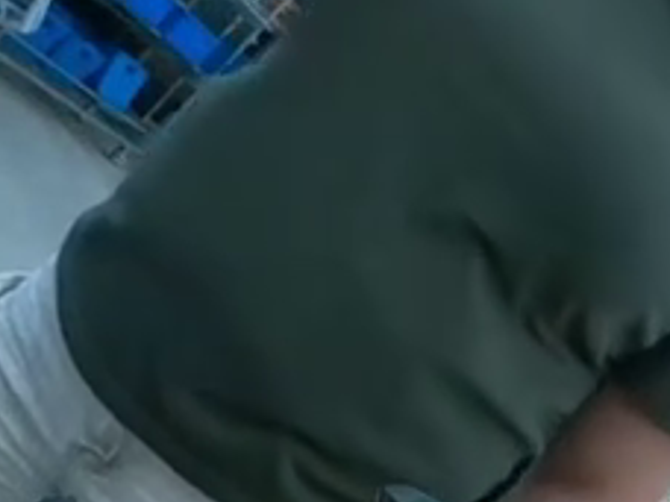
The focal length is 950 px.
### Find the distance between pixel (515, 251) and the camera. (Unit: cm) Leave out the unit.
52.0

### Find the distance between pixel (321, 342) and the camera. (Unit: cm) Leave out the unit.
51.2

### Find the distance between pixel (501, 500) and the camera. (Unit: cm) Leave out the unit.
56.7

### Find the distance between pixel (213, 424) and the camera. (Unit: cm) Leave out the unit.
51.3

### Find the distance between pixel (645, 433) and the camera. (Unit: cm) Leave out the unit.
55.1

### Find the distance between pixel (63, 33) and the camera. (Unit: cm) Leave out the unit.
343.9

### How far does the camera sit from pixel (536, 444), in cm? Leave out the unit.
55.0

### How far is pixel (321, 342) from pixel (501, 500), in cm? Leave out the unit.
15.1

